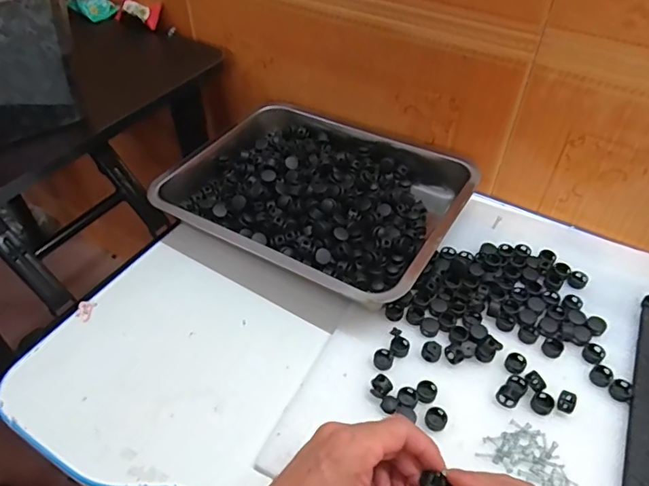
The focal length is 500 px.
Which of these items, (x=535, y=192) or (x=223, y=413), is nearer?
(x=223, y=413)

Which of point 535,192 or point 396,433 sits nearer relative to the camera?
point 396,433

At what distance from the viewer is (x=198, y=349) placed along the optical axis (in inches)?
18.53

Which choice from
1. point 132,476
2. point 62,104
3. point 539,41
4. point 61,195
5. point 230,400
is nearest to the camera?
point 132,476

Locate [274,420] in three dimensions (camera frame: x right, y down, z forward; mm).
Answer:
(-42, 147, 418)

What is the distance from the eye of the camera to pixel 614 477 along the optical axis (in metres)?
0.377

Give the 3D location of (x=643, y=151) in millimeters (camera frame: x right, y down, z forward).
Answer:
(312, -90, 492)

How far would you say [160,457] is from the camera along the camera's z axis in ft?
1.318

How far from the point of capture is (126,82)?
69.0 cm

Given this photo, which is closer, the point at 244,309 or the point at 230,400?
the point at 230,400

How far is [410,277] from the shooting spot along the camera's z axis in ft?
1.491

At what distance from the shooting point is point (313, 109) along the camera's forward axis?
67.5cm

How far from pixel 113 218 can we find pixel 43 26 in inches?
38.76

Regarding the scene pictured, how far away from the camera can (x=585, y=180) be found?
543 mm

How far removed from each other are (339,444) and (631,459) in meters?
0.235

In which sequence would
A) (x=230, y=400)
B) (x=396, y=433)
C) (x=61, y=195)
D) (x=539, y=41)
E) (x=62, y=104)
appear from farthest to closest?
1. (x=61, y=195)
2. (x=62, y=104)
3. (x=539, y=41)
4. (x=230, y=400)
5. (x=396, y=433)

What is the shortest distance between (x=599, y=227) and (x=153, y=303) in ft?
1.613

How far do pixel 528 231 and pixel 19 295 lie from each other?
47.55 inches

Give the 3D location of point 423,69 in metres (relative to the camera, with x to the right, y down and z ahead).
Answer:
(0.110, -0.194, 0.562)

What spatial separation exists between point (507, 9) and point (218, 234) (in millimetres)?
365

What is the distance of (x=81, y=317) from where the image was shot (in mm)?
494

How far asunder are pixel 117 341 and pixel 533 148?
47.0 cm

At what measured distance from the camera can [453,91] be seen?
1.826ft
